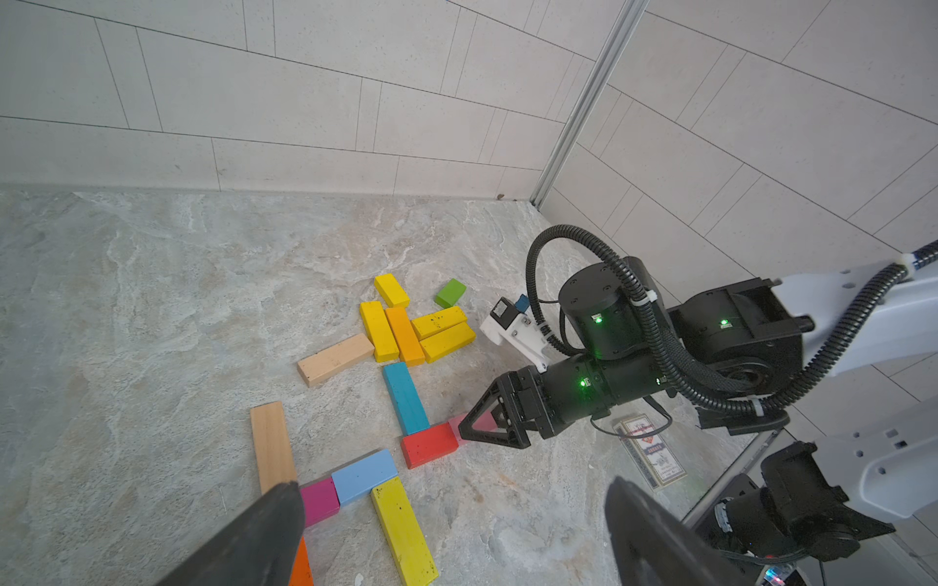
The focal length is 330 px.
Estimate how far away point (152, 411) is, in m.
0.30
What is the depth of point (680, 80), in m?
0.67
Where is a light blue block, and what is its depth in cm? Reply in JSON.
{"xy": [362, 477], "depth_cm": 32.0}
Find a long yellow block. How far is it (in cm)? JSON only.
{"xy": [403, 532], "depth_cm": 30.3}
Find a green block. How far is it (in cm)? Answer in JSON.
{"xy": [450, 293], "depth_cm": 54.5}
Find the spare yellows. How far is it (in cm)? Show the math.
Position in the image: (377, 329)
Edges: (368, 302), (389, 361)
Size in the image = √((389 - 368)² + (361 - 302)²) = 63 px
Real size ≈ 8.9 cm
Depth = focal length · real size / size in the image = 330 · 8.9 / 63 = 46.6 cm
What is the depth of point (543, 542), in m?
0.35
